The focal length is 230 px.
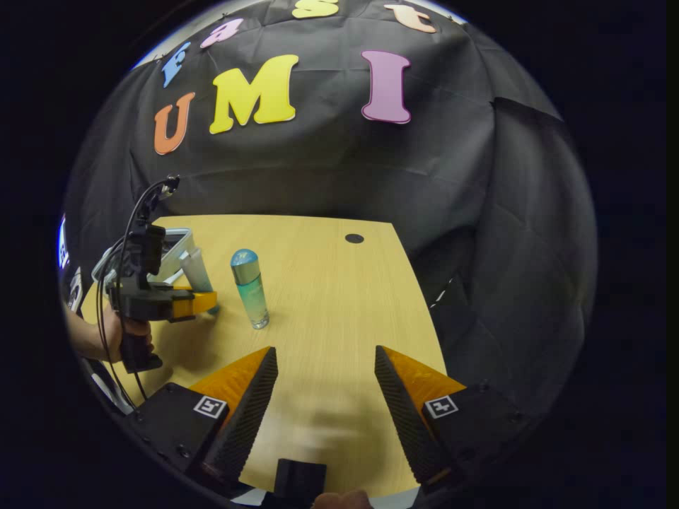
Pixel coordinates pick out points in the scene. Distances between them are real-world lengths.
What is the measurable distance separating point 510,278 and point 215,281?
0.870 metres

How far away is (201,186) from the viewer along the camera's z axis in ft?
2.415

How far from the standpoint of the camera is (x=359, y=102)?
582 millimetres

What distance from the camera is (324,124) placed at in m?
0.628

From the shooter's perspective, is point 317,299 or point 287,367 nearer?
point 287,367

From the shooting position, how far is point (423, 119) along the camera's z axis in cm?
60.7

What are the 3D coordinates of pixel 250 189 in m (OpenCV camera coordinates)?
(-0.307, -0.267, 0.754)

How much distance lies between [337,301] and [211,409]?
393 mm

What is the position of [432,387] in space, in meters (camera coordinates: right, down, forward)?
(0.050, 0.075, 0.094)

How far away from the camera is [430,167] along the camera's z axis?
69.7 centimetres

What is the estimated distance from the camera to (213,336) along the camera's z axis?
1.091 feet

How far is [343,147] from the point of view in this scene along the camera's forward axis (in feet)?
2.198

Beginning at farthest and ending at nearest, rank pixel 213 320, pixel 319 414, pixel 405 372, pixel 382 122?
1. pixel 382 122
2. pixel 213 320
3. pixel 319 414
4. pixel 405 372

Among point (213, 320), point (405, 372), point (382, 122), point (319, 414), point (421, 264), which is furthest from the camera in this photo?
point (421, 264)

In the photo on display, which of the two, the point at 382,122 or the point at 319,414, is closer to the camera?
the point at 319,414

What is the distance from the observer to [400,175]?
0.716 m

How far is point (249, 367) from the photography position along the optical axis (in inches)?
4.45

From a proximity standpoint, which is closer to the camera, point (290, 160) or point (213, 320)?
point (213, 320)

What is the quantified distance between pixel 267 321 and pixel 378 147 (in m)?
0.649

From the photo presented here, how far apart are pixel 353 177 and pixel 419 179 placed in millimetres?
225

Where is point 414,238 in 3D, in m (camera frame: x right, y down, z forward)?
(0.280, -0.072, 0.841)

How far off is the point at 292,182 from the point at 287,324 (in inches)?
21.55

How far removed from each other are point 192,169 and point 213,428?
928mm
